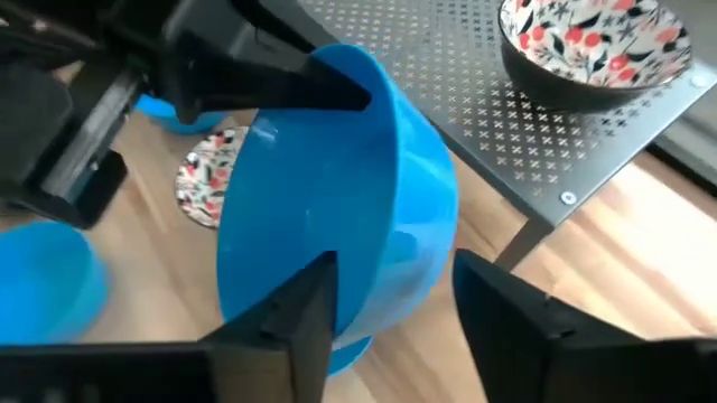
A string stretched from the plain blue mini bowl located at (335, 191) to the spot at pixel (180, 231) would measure 27 centimeters.
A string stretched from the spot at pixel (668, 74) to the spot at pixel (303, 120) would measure 23 centimeters.
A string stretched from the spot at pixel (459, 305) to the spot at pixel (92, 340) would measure 37 centimeters.
